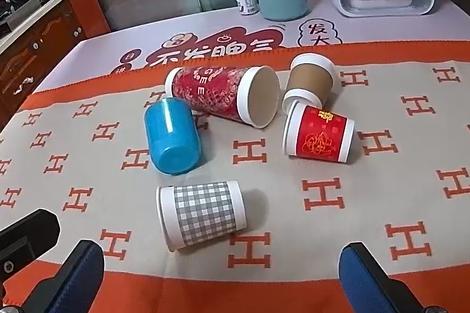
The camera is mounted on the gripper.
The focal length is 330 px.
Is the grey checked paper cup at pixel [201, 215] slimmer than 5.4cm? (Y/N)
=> N.
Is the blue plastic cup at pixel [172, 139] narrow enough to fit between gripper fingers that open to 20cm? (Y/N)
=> Y.
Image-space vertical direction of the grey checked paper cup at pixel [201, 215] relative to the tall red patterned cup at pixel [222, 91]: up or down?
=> Down.
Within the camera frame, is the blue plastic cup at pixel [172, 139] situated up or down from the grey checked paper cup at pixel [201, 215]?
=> Up.
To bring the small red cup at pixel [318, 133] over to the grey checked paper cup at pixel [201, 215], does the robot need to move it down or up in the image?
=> Down.
